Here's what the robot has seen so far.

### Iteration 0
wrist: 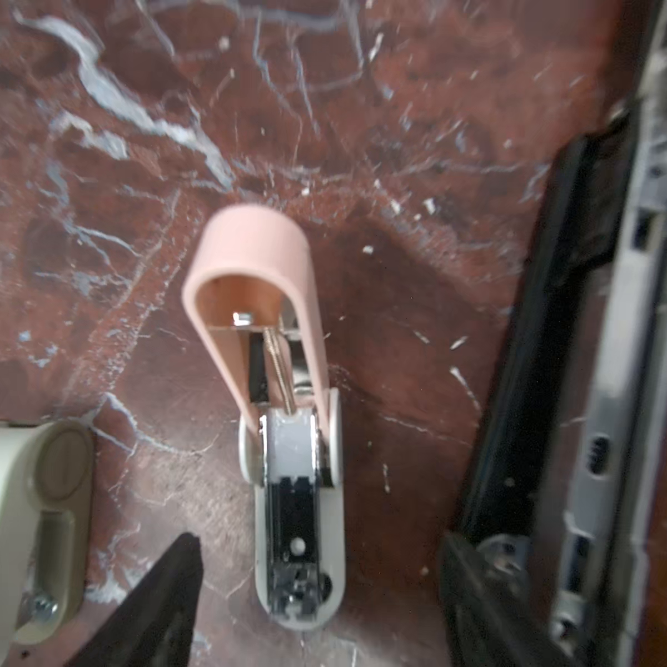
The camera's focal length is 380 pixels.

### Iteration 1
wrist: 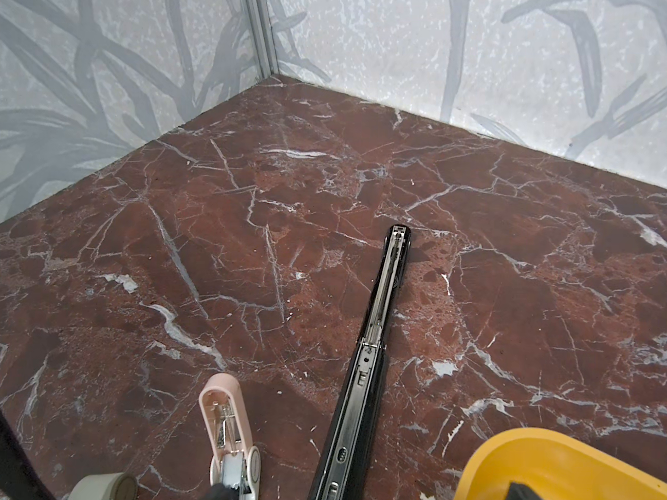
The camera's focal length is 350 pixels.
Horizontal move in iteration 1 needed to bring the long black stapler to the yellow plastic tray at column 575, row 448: right.
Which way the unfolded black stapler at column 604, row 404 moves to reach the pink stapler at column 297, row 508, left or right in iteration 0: left.
